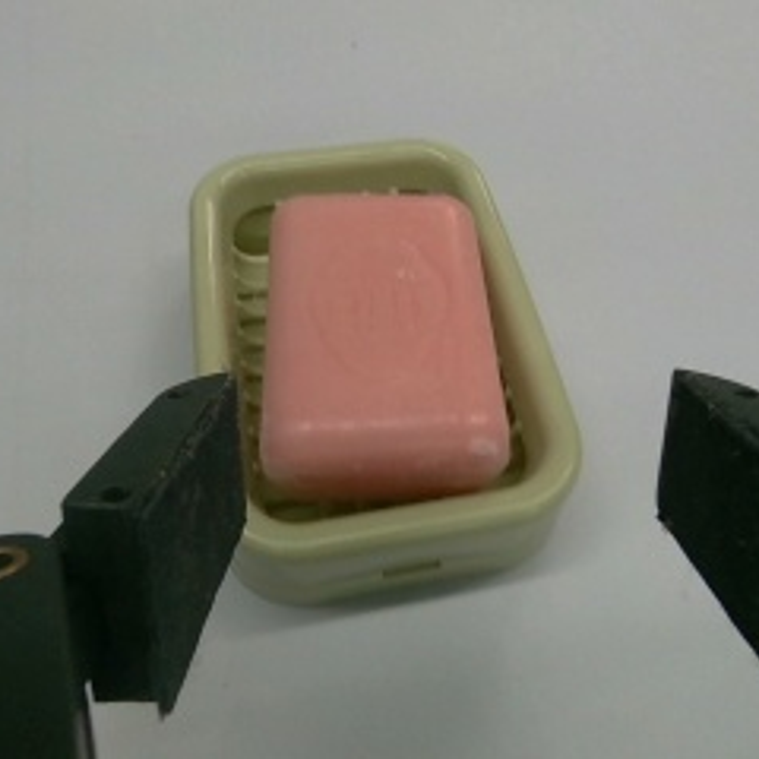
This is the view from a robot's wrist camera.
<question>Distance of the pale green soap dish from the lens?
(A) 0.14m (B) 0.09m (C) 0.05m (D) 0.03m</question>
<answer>(A)</answer>
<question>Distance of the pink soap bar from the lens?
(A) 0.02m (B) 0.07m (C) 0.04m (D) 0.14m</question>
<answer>(D)</answer>
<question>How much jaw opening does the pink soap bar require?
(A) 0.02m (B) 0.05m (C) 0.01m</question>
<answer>(B)</answer>
